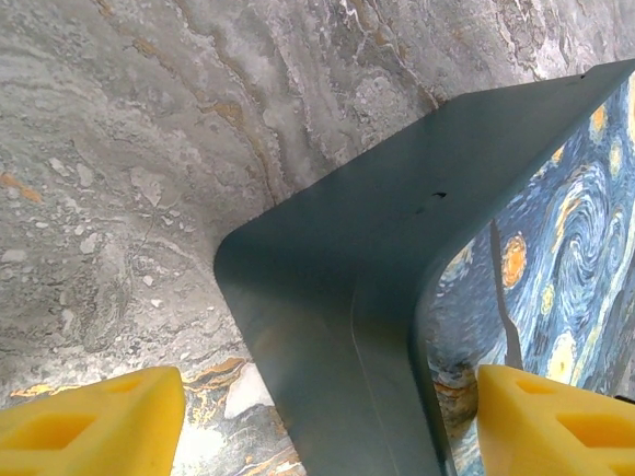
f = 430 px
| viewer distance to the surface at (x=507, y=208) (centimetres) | 9.3 |
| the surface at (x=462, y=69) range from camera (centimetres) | 21.6 |
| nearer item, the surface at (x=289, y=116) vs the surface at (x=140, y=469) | surface at (x=140, y=469) |
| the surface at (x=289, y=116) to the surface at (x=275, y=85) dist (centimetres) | 1.1 |
